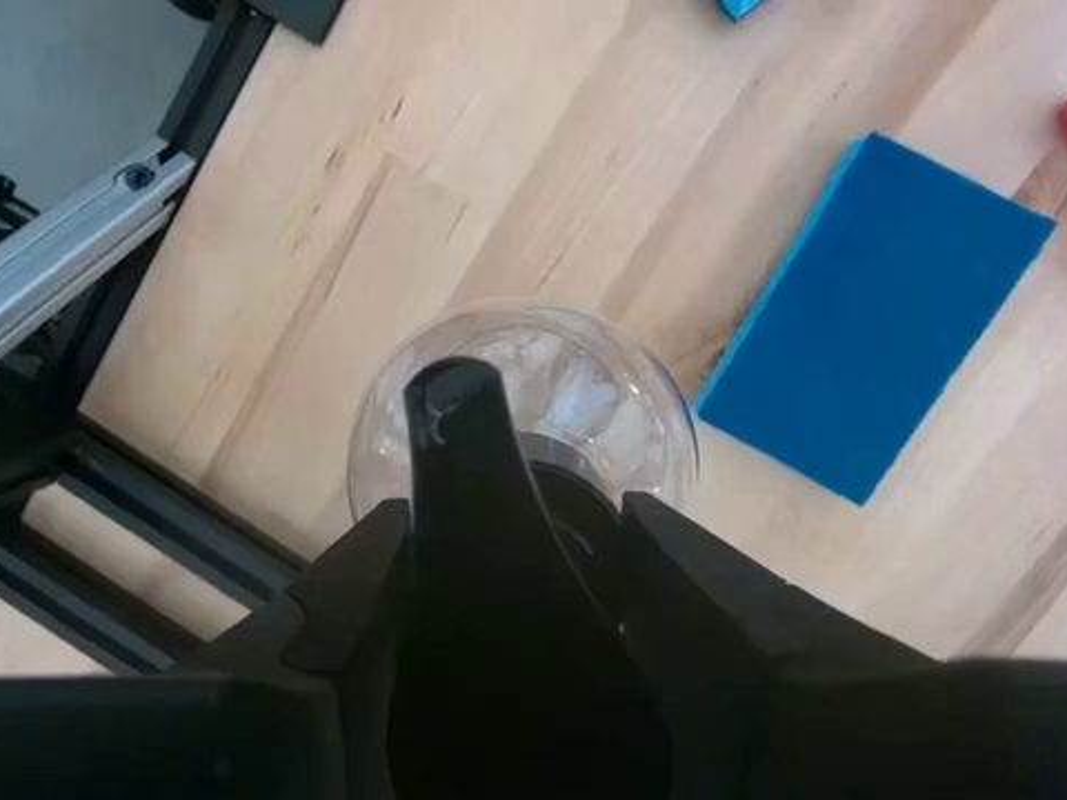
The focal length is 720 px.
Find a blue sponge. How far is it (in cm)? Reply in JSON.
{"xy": [876, 314], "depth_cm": 22.8}
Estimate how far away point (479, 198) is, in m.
0.249
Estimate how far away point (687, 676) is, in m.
0.075
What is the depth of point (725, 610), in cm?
6.9
